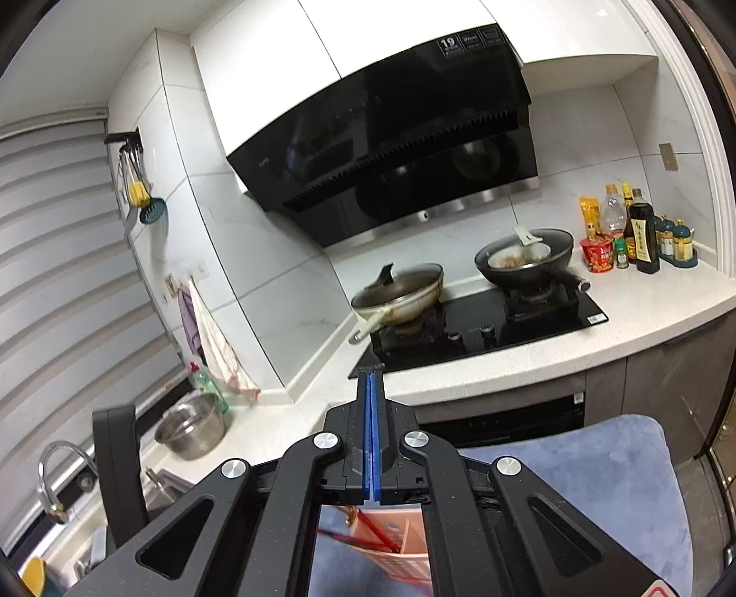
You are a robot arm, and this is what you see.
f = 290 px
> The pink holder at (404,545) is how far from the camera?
267 millimetres
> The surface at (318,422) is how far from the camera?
713 millimetres
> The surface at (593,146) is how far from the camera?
755 millimetres
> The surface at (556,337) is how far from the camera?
608 millimetres
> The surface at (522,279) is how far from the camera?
711 millimetres
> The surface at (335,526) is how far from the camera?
429 millimetres
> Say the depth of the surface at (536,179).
841 millimetres
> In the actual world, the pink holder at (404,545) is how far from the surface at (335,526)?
229 millimetres
